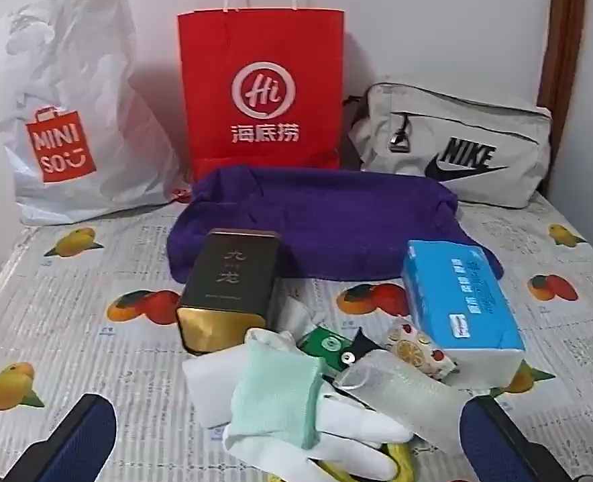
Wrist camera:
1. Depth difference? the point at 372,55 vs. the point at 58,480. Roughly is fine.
Depth difference is 61 cm.
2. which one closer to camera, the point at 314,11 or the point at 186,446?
The point at 186,446, it seems.
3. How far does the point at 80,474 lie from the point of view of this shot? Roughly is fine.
About 8 cm from the camera.
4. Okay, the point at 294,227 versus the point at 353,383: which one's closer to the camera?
That's the point at 353,383.
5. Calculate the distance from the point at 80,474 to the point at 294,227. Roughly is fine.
47 cm or so.
